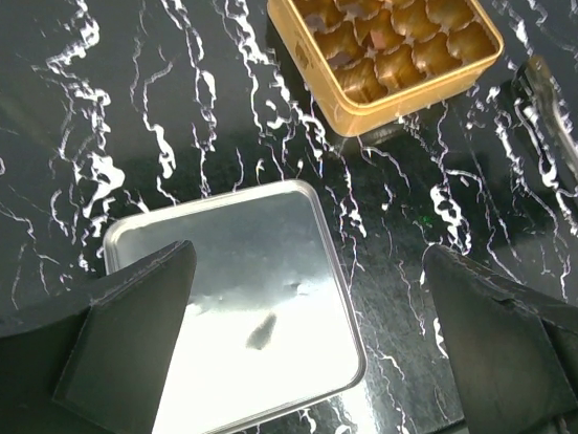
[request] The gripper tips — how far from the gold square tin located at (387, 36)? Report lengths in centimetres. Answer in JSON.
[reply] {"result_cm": 32.2}
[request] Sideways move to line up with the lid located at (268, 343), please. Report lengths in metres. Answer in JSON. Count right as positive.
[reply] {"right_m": -0.038}
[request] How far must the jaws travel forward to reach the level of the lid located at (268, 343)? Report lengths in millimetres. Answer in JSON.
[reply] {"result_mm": 49}
